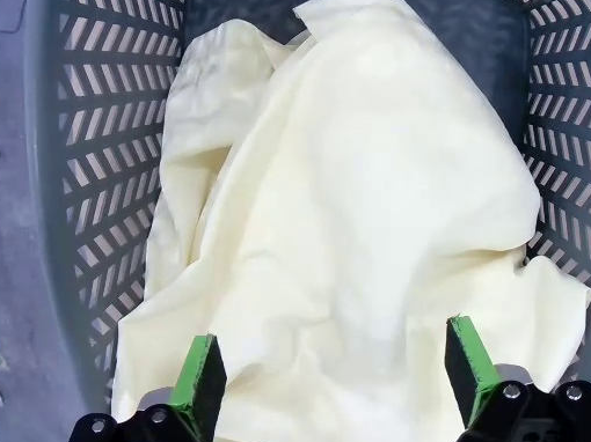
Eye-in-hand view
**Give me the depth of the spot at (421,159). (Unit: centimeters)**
14.6 centimeters.

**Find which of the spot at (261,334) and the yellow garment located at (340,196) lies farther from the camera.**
The spot at (261,334).

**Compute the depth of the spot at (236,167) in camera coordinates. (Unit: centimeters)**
17.1 centimeters.

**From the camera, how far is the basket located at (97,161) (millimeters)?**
166 millimeters.

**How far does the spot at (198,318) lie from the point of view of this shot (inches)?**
7.4 inches.

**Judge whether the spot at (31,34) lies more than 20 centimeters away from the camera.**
No.

